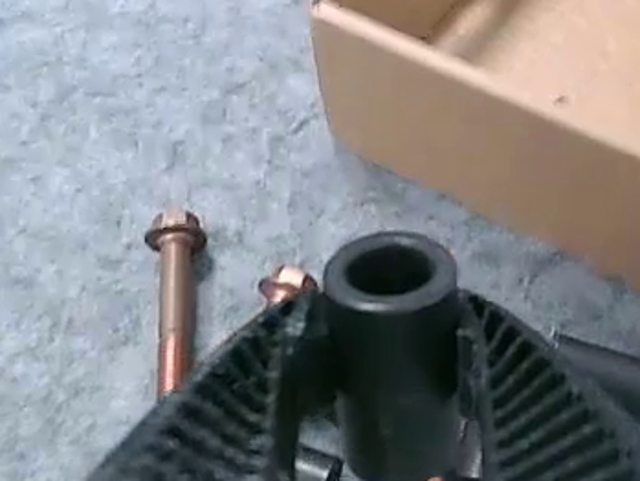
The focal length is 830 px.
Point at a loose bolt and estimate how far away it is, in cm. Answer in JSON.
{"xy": [171, 298], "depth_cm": 27.8}
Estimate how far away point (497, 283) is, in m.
0.285
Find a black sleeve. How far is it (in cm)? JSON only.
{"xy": [391, 325], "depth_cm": 12.2}
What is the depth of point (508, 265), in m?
0.289
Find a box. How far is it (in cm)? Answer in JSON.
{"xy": [584, 188], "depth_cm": 26.1}
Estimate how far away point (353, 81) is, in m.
0.291
